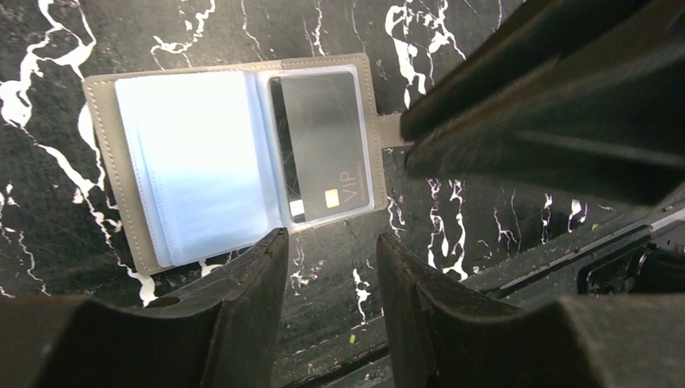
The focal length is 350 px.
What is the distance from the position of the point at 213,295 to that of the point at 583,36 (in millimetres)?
130

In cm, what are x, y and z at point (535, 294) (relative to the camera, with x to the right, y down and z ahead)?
(19.5, 9.5, 33.8)

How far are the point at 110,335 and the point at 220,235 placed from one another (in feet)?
0.507

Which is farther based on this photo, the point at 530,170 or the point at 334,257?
the point at 334,257

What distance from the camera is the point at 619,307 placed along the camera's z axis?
33mm

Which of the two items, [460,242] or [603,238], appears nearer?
[460,242]

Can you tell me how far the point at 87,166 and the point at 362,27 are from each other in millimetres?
179

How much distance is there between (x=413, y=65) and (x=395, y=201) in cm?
9.7

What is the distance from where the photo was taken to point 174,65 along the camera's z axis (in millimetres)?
185

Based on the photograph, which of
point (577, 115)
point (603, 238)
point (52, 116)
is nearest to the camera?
point (577, 115)

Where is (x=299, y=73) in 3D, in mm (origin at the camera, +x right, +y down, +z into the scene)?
(-22, -73, 204)

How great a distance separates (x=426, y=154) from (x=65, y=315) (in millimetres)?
105

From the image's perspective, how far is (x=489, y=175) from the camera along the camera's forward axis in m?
0.120

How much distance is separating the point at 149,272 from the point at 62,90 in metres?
0.100

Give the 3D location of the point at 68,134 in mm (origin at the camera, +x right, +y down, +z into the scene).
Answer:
(-133, -31, 171)

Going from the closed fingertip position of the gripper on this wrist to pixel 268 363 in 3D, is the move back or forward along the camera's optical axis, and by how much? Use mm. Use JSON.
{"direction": "back", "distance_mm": 34}

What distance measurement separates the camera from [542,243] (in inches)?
12.95

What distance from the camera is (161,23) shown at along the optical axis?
0.592ft

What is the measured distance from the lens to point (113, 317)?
0.040 m

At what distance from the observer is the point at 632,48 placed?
0.261 ft

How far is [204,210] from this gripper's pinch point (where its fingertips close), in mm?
76

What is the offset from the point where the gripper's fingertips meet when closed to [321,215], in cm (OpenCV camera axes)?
(-0.7, -0.6, 7.1)

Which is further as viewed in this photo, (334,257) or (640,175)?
(334,257)

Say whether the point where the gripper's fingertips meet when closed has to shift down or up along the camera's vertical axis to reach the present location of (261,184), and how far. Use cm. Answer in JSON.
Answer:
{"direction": "up", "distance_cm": 2.5}

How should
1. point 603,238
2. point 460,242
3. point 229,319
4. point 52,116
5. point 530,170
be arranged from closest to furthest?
point 229,319 < point 530,170 < point 52,116 < point 460,242 < point 603,238

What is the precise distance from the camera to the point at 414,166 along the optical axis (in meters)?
0.122

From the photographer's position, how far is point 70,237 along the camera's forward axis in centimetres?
17.7
